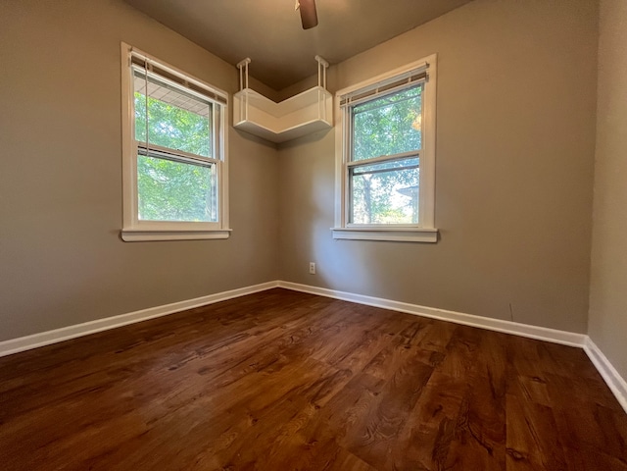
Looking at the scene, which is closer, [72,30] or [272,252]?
[72,30]

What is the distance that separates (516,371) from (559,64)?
6.45ft

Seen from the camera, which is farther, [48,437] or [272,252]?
[272,252]

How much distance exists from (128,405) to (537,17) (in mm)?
3295

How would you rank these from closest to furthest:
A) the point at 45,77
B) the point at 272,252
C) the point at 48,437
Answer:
the point at 48,437 < the point at 45,77 < the point at 272,252

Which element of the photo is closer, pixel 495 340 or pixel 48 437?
pixel 48 437

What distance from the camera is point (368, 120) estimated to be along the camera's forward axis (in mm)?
2586

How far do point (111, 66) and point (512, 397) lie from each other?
324cm

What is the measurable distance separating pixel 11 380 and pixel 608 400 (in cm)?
280

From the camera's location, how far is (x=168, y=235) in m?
2.25

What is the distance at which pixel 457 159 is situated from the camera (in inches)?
81.0

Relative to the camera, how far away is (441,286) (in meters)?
2.14

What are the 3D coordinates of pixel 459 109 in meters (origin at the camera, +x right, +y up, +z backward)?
(1.19, 1.02, -2.04)

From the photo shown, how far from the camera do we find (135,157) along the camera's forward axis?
80.5 inches

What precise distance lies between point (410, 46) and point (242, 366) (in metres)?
2.87

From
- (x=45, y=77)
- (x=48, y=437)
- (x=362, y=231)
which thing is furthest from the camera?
(x=362, y=231)

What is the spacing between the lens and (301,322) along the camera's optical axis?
80.9 inches

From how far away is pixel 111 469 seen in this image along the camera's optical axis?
2.55ft

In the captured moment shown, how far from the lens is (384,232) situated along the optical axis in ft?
7.95

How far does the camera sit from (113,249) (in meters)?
1.94

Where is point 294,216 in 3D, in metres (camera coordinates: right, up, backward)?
(-0.24, 0.24, -3.15)

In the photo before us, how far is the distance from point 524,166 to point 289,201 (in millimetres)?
2278

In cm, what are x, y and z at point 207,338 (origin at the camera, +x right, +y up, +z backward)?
(-74, -71, -176)
